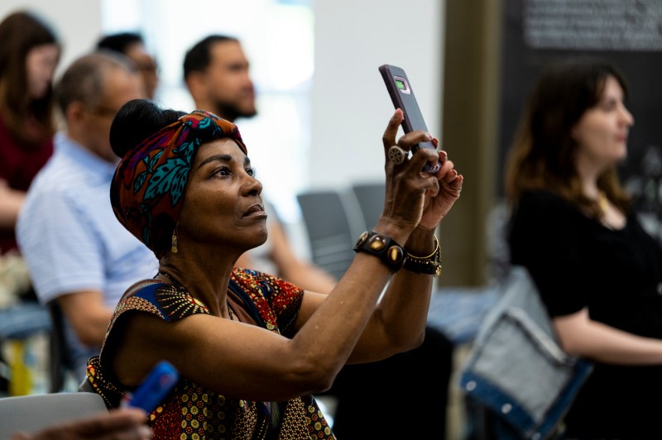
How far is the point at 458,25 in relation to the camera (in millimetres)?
11508

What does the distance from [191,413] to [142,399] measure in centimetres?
105

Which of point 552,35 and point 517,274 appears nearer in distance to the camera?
point 517,274

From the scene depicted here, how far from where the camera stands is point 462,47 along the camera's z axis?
1154 centimetres

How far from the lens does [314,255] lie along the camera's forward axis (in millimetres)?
7820

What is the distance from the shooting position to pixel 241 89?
22.4 feet

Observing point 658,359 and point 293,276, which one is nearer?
point 658,359

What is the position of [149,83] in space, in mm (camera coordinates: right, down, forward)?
(-781, -589, 7695)

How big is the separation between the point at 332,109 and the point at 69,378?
5.54 m

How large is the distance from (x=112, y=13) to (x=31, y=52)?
4.80m

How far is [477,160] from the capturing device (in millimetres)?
11445

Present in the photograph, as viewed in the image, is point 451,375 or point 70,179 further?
point 451,375

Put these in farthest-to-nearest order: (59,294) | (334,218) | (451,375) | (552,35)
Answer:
(552,35) → (334,218) → (451,375) → (59,294)

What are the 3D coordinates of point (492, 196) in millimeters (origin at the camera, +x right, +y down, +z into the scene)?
(1020, -149, 11281)

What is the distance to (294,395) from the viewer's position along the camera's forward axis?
9.07ft

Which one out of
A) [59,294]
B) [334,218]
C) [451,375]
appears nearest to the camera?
[59,294]

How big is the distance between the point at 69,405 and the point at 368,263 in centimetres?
53

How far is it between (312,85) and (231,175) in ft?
28.0

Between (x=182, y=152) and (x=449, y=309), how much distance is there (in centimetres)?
460

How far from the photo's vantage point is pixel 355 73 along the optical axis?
37.8ft

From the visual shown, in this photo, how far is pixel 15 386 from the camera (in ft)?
24.1

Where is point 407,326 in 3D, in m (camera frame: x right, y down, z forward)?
(0.14, 0.20, 3.38)

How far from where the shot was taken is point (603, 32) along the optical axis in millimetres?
10500
